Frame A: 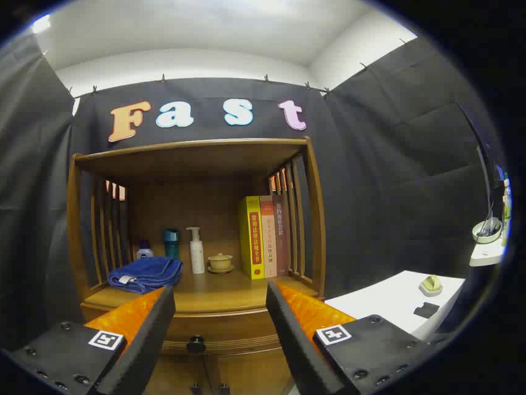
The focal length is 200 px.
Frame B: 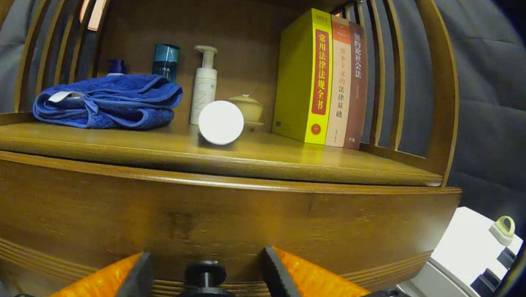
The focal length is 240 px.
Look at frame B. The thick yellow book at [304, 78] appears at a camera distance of 0.433 m.
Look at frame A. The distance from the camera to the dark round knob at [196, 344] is 0.300 m.
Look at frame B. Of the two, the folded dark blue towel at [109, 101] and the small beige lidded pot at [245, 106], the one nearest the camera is the folded dark blue towel.
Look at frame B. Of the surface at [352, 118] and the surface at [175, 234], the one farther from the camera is the surface at [352, 118].
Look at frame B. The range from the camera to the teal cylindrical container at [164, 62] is 0.454 m.
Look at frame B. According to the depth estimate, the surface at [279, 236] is 0.155 m from the camera.
